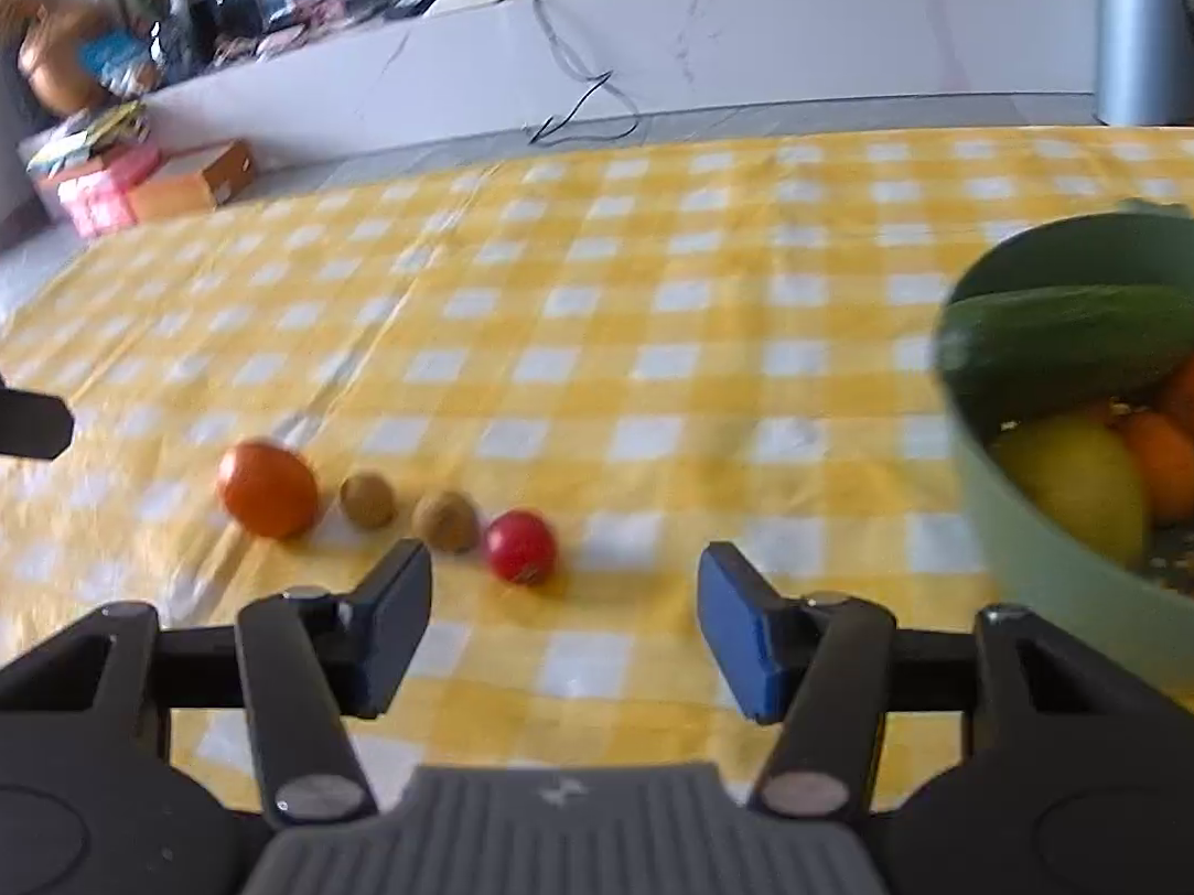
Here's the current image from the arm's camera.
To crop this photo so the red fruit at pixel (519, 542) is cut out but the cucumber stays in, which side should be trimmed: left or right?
left
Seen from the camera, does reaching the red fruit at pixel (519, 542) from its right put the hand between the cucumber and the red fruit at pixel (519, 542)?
yes
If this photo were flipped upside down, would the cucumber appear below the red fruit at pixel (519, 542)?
yes
